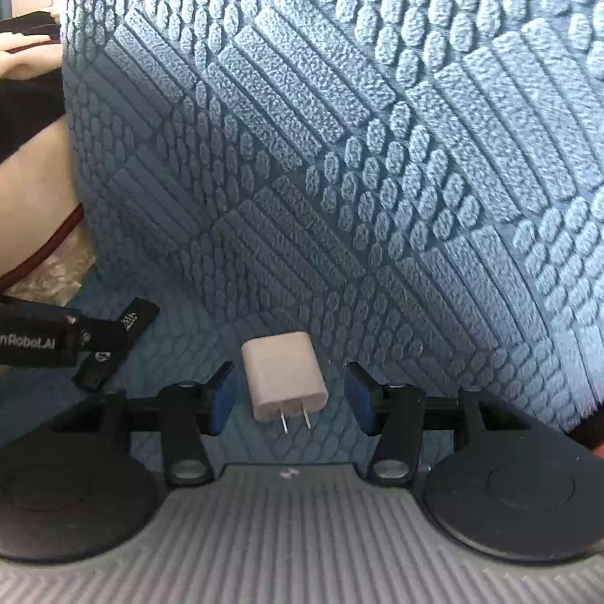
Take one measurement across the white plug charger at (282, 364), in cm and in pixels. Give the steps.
Physical size ≈ 4.9 cm
Endpoints: (277, 335), (293, 415)
Apparent size = √((293 - 277)² + (415 - 335)²) = 82 px
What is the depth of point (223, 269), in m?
0.204
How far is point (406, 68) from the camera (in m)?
0.096
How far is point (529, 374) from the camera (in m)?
0.134
